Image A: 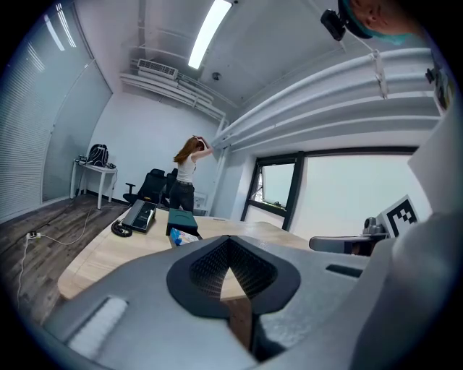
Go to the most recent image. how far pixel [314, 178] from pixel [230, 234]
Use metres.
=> 1.29 m.
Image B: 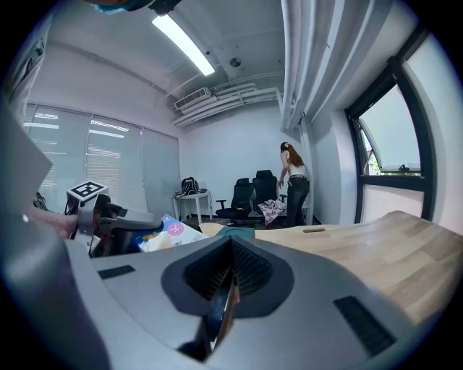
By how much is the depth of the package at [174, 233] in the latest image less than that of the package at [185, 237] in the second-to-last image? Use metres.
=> 0.23 m.
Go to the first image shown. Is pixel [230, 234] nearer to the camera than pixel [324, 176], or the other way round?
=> Pixel [230, 234].
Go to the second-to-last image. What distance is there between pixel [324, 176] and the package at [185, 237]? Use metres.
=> 1.57 m.
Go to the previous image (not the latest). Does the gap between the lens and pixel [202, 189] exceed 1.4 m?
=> Yes.
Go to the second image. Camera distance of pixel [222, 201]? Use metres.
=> 2.16 m.
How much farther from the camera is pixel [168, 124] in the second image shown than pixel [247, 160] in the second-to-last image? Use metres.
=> 0.48 m.
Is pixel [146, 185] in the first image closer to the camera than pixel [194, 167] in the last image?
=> Yes.
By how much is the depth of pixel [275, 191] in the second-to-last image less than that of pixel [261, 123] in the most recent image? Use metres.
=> 0.38 m.
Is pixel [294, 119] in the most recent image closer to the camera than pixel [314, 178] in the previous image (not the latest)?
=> No.
